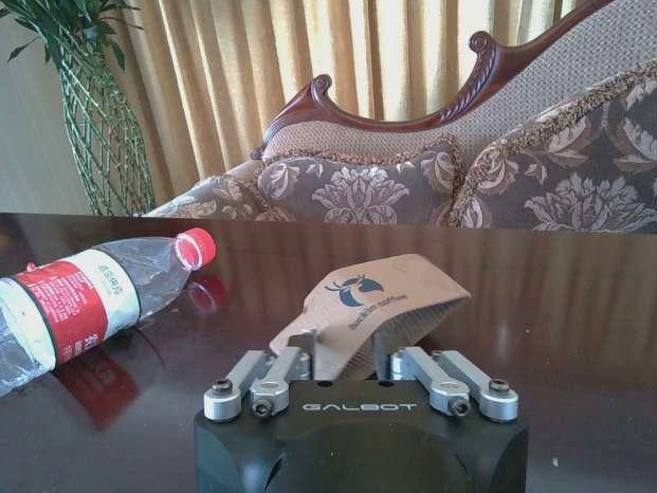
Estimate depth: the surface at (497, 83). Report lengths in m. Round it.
Roughly 1.36 metres.
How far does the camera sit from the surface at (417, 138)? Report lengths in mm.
Approximately 1464 millimetres.
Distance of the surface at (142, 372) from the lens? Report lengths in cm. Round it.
Close to 25 centimetres.
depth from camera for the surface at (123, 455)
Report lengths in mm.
I'd say 195 millimetres.
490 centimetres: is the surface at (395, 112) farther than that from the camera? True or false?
false
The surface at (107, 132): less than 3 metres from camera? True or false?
true
